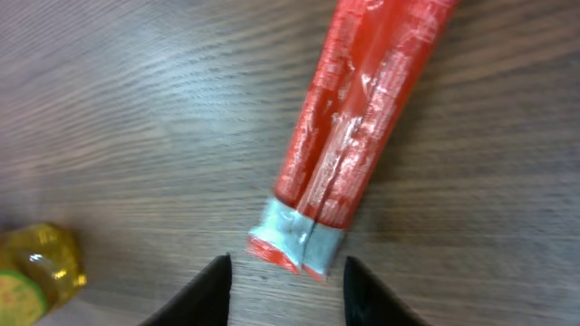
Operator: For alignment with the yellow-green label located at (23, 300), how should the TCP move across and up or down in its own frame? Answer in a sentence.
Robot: In the gripper's own frame, pointing the fingers straight at the yellow-green label located at (23, 300) calls for a shift of 150 millimeters left and 69 millimeters down.
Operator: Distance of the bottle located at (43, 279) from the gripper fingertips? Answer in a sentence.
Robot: Distance from the claw tips to the bottle located at (43, 279) is estimated at 167 millimeters.
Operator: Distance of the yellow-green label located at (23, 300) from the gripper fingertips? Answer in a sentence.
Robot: Distance from the claw tips to the yellow-green label located at (23, 300) is estimated at 171 millimeters.
